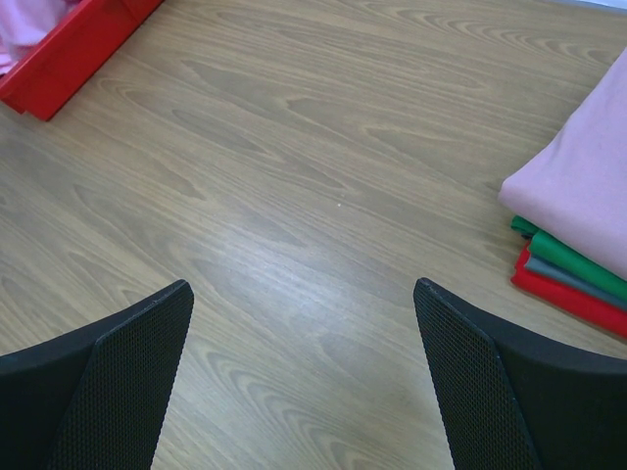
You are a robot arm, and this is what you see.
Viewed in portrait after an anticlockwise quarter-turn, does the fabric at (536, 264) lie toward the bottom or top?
Top.
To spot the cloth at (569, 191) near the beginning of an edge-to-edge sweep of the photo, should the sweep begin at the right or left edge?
Right.
